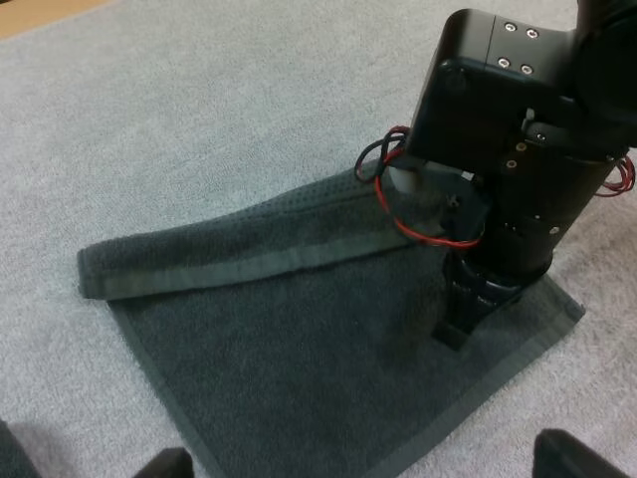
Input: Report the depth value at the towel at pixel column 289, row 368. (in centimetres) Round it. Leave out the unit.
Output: 34
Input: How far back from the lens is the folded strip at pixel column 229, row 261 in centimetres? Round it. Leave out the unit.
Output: 37
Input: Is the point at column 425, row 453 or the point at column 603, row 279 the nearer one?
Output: point at column 425, row 453
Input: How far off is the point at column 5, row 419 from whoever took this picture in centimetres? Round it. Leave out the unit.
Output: 31
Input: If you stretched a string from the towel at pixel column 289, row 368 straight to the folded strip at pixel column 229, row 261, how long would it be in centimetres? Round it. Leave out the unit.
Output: 8
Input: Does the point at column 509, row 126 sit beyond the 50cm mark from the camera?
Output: no
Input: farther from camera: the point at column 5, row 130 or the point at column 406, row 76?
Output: point at column 406, row 76
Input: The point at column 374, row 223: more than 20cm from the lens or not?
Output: yes
